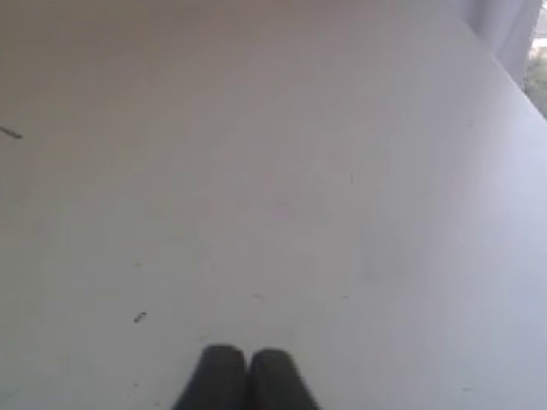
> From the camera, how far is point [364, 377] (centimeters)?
32.4 cm
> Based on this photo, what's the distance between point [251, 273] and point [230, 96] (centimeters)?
17.2 cm
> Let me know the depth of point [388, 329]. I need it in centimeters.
34.6 cm
